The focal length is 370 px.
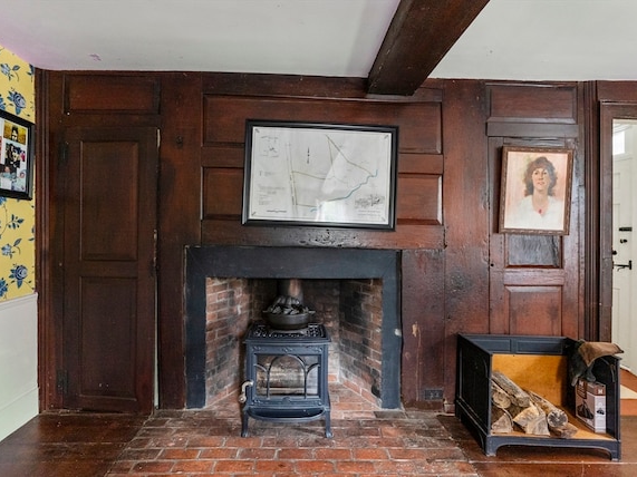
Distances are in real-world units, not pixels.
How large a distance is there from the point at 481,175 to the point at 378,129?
29.1 inches

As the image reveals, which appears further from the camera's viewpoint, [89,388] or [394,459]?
[89,388]

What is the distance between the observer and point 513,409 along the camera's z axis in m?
2.08

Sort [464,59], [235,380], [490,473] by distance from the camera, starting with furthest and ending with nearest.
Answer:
[235,380] > [464,59] > [490,473]

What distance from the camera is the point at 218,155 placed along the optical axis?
2327mm

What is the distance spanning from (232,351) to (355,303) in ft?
3.18

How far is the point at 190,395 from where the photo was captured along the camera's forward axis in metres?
2.34

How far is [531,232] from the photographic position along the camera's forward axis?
7.98 feet

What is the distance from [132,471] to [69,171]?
1.81 metres

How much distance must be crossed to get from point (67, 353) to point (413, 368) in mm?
2250

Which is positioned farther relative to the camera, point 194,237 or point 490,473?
point 194,237

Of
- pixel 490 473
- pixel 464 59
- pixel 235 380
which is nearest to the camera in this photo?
pixel 490 473

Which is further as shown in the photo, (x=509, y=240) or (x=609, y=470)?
(x=509, y=240)

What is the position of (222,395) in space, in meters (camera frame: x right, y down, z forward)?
(-0.67, 1.09, 2.53)

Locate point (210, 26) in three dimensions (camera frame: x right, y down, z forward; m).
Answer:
(-0.55, -1.08, 1.84)

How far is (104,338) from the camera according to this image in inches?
91.2

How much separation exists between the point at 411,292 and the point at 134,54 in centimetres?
224

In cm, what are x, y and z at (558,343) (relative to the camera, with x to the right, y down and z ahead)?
(151, 67, 236)

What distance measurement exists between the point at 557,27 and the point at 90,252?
9.60ft

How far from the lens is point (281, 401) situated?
2.17m

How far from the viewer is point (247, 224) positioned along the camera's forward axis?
2.32 m

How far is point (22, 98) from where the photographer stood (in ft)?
7.16

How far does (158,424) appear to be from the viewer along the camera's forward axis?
2181 millimetres
